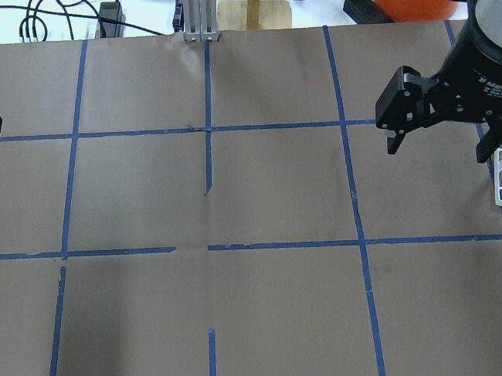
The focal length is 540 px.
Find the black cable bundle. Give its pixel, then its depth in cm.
(105, 9), 121.9 cm
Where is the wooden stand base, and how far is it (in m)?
(256, 13), 1.144 m
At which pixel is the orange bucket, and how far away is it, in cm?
(402, 0), 110.2 cm
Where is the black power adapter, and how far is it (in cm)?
(363, 10), 115.4 cm
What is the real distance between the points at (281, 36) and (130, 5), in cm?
38.6
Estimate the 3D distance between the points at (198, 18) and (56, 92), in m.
0.305
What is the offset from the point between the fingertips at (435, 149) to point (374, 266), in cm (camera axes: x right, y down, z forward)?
3.0, 12.9, 29.1
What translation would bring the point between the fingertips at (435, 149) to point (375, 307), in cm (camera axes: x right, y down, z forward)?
2.3, 19.1, 26.3
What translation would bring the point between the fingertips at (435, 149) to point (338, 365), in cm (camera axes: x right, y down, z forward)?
-4.3, 27.3, 22.9
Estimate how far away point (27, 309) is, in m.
0.861
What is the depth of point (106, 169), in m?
0.956
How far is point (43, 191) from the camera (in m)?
0.947
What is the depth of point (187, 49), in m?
1.059
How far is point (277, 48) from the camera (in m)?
1.048
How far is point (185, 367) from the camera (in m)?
0.805
